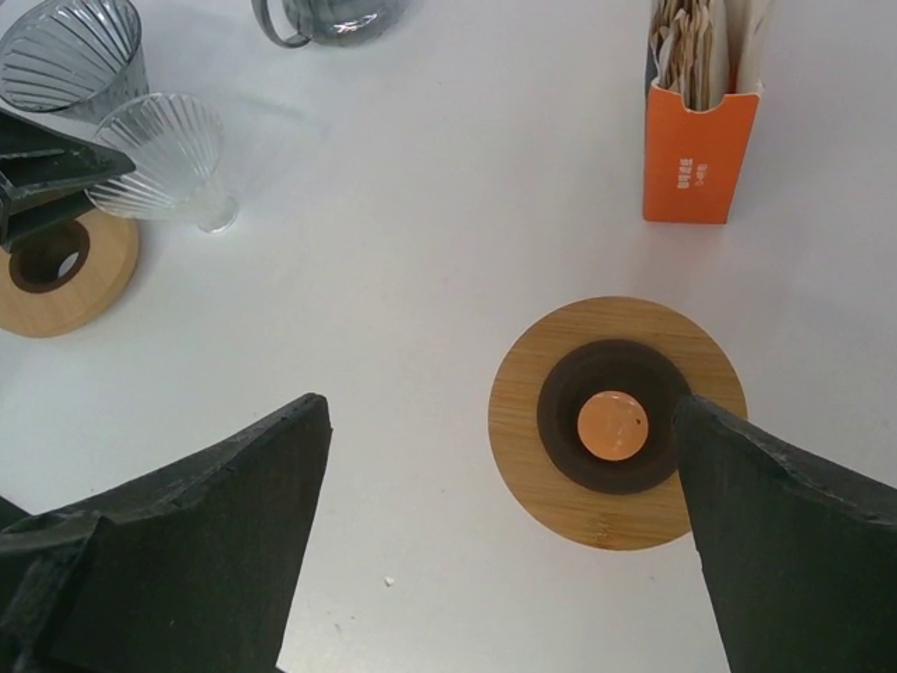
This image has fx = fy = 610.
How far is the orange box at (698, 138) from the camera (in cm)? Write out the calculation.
Physical size ≈ 5.3 cm
Edges: (647, 135), (747, 141)
Apparent size = sqrt((747 - 647)^2 + (141 - 135)^2) = 100 px
Depth = focal length * physical size / apparent size = 610 * 5.3 / 100 = 32.3 cm
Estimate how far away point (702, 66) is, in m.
0.32
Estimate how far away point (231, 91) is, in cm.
49.7
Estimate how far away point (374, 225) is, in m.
0.44
